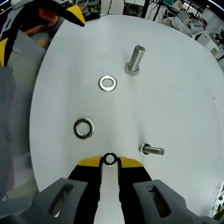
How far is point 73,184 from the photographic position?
49 mm

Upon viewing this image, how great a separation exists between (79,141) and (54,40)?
12.97 inches

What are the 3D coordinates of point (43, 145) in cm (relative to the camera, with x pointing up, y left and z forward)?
(-6.3, 12.7, 14.4)

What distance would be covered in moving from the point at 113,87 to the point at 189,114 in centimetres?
19.5

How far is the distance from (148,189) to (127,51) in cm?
27.0

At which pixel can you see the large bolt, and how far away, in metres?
(135,59), 0.163 metres

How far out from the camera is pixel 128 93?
0.185 meters

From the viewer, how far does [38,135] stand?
0.148 meters

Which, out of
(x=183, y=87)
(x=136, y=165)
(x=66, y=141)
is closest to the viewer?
(x=136, y=165)

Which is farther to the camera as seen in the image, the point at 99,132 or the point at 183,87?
the point at 183,87

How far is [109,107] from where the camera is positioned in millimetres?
174

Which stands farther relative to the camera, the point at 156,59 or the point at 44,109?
the point at 156,59

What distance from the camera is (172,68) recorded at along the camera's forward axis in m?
0.223

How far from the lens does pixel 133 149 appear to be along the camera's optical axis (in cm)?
15.8

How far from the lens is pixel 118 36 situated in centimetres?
24.1

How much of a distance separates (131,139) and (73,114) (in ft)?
0.356

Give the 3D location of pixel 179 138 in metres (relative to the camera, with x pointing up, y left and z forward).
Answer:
(-0.055, -0.146, 0.170)

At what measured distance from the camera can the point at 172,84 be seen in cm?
20.5

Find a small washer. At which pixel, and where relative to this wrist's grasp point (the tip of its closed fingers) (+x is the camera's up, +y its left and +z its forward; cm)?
(110, 159), offset (-0.3, -0.2, 0.7)
